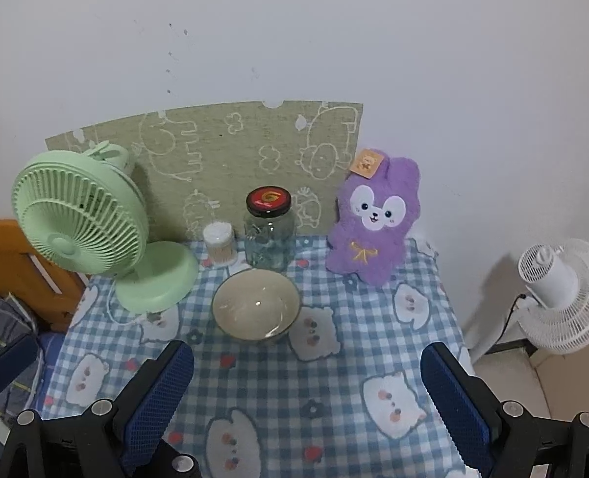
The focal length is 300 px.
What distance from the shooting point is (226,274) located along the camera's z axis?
0.539 meters

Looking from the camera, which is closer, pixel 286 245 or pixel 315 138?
pixel 315 138

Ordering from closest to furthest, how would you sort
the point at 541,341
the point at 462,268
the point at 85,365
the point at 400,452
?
the point at 400,452 → the point at 85,365 → the point at 541,341 → the point at 462,268

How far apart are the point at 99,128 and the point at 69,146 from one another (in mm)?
85

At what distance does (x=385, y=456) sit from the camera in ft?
0.997

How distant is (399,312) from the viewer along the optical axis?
473 millimetres

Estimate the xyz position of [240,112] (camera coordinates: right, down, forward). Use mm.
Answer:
(-85, -201, 443)

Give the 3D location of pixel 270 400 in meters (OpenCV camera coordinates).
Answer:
(-0.035, 0.221, 0.372)

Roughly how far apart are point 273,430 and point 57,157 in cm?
42.4

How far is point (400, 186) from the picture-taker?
458 millimetres

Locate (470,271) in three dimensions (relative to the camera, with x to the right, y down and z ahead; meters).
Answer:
(0.467, 0.080, 0.705)

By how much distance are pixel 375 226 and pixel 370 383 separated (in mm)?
242

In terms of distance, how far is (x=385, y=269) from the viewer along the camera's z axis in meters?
0.495

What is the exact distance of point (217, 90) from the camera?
41.5cm

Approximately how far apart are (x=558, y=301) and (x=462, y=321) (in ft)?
1.405

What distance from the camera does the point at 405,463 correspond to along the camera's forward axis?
29.3cm

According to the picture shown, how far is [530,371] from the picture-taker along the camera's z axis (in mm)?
1008

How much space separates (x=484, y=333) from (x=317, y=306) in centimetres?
85.2

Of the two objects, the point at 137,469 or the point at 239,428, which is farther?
the point at 239,428

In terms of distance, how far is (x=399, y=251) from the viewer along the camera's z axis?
0.487 metres

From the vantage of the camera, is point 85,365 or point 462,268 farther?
point 462,268

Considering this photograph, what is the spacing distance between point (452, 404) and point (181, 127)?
1.653 ft

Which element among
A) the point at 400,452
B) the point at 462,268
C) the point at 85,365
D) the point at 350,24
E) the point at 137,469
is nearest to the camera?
the point at 137,469
